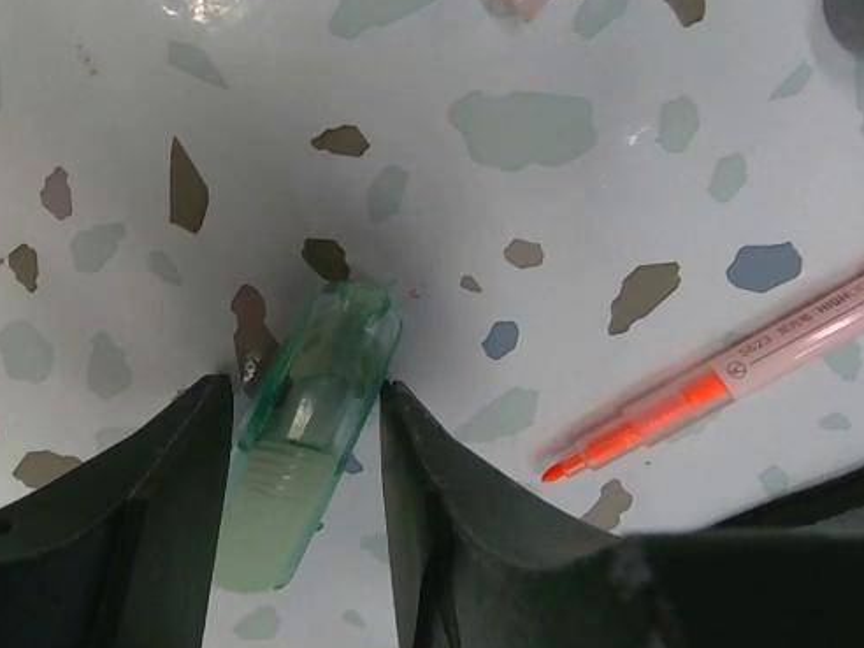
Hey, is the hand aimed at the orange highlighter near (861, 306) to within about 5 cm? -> No.
